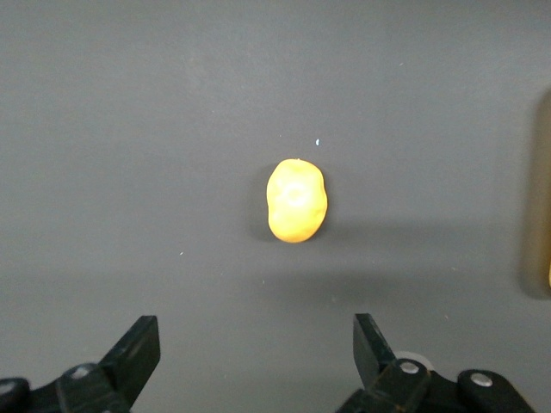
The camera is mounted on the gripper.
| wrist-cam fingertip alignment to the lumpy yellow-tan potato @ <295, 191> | 2.9 centimeters to the right, 6.5 centimeters up |
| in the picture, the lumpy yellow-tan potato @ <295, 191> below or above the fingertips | above |
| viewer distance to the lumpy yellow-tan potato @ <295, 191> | 35.7 centimeters |
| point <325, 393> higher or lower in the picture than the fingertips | lower |
